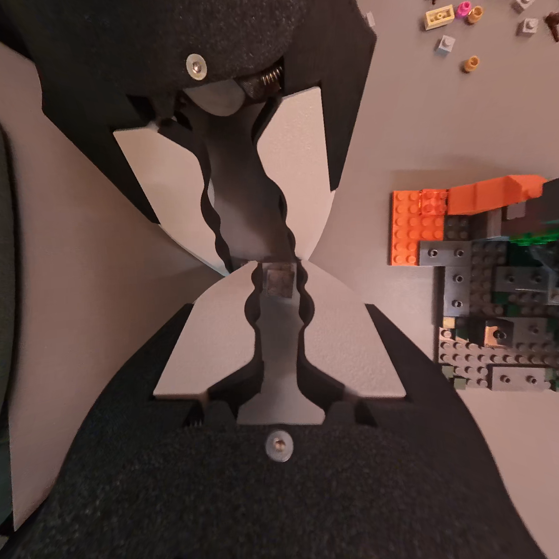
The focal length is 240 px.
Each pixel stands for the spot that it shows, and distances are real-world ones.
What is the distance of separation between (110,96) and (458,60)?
201mm

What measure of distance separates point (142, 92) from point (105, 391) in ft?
0.288

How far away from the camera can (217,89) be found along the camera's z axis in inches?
3.69

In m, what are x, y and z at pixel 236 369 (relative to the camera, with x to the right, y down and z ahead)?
(-0.012, 0.026, 0.069)

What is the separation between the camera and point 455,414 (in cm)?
5.9

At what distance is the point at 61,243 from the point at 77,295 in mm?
38

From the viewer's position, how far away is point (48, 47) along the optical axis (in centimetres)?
6.6

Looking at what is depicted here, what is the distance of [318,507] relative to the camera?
1.63 inches

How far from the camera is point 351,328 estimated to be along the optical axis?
0.274 ft

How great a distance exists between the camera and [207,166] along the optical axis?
10.1 cm

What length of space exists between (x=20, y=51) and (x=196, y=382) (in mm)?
247

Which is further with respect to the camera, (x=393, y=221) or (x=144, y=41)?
(x=393, y=221)

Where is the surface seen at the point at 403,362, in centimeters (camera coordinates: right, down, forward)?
(3.7, 2.5, 7.1)

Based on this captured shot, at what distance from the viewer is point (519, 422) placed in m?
0.160

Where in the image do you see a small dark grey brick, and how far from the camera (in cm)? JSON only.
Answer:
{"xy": [278, 282], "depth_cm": 13.0}

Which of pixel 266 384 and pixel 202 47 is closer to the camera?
pixel 202 47

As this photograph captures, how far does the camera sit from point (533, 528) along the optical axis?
0.534 feet
